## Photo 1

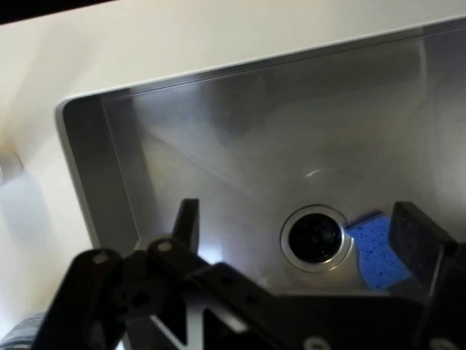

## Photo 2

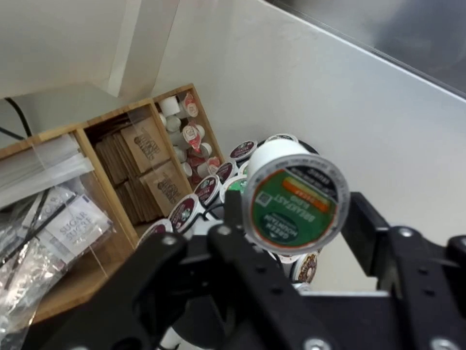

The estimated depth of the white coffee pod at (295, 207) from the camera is 0.160 m.
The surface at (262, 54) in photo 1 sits 0.357 m from the camera.
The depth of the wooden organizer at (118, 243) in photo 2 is 0.400 m.
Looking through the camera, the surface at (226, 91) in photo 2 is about 0.587 m away.
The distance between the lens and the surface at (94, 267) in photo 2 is 0.405 m.
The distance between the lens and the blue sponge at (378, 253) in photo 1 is 0.568 m.
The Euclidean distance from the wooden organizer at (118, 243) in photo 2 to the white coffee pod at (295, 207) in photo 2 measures 0.294 m.
